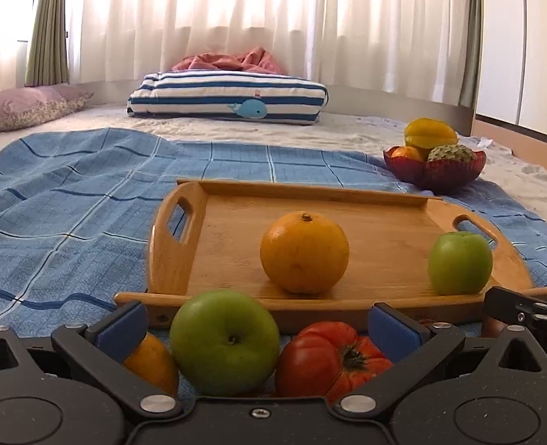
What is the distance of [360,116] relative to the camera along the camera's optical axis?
160.3 centimetres

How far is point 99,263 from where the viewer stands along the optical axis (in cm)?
25.8

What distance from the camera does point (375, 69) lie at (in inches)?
62.86

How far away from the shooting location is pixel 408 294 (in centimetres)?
26.8

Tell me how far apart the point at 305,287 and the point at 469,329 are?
13.7cm

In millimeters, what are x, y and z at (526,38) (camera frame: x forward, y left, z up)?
(995, -1094, 780)

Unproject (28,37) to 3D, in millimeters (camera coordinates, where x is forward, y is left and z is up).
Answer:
(1178, 1208, 925)

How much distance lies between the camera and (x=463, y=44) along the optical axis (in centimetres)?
151.5

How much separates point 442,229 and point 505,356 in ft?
1.185

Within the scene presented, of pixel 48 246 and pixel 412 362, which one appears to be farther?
pixel 48 246

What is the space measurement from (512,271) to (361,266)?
6.47 inches

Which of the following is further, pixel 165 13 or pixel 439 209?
pixel 165 13

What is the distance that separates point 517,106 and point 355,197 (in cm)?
127.0

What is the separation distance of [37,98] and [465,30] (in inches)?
86.03

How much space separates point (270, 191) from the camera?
1.431 feet

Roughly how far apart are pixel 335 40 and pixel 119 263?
64.54 inches

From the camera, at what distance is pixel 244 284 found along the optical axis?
0.858 feet

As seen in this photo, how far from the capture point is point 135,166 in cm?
53.4

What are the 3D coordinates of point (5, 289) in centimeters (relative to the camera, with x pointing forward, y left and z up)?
(21.0, 21.7, -5.4)

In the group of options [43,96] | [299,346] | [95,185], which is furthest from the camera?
[43,96]

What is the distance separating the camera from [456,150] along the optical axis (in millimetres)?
558

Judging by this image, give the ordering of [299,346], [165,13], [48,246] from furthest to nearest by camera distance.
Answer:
[165,13] > [48,246] > [299,346]

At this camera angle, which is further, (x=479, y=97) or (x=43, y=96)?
(x=479, y=97)
